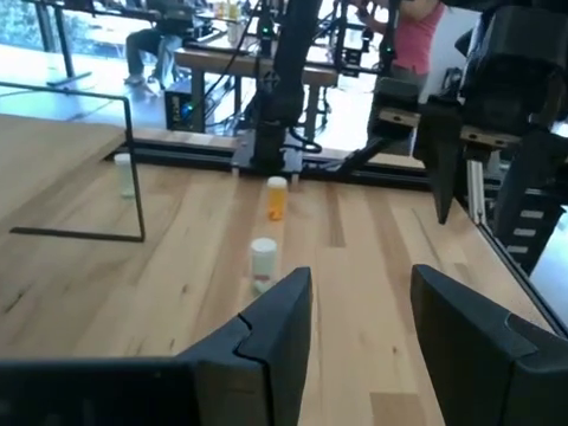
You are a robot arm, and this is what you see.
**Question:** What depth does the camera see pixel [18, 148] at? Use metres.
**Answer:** 0.37

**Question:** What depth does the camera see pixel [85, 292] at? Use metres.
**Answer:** 0.42

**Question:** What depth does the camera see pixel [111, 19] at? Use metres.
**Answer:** 3.87

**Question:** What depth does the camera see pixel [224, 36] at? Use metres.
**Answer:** 2.36

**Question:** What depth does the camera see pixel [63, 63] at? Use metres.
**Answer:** 4.16

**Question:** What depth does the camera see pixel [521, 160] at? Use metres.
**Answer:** 0.26

